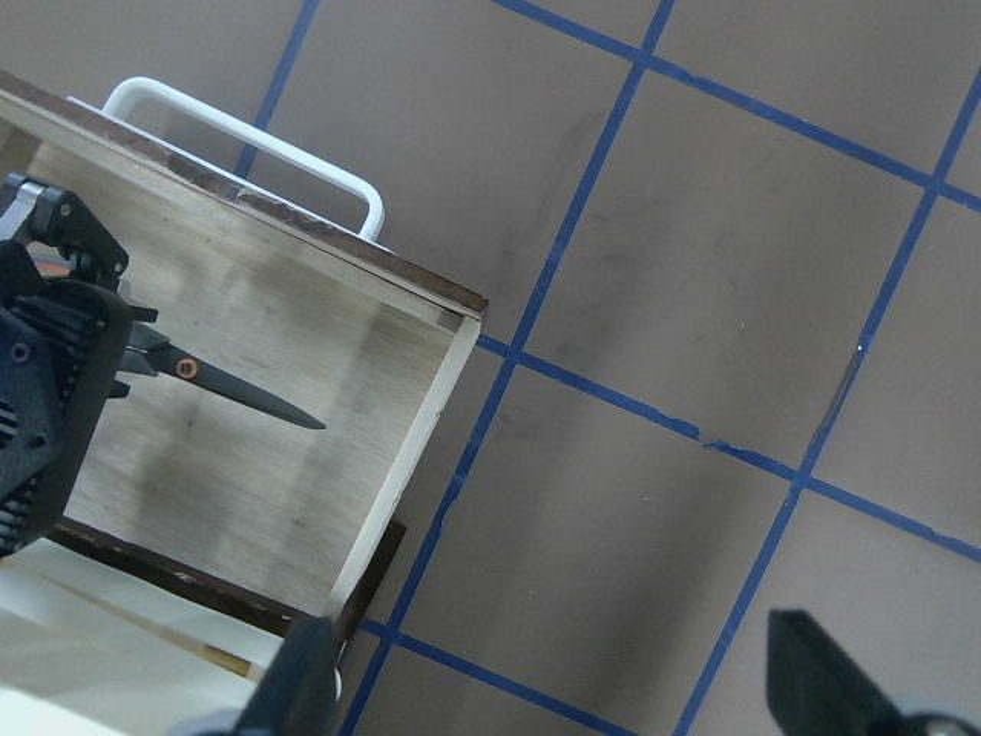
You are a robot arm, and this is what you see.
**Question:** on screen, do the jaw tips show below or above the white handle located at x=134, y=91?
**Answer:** Below.

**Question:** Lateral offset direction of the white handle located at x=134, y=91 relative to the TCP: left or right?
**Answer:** Left.

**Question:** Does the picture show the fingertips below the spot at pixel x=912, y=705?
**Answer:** No.

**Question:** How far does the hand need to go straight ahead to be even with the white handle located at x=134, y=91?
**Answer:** Around 26 cm.

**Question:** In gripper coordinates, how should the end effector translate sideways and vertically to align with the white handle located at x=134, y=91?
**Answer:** Left: 22 cm / up: 19 cm.

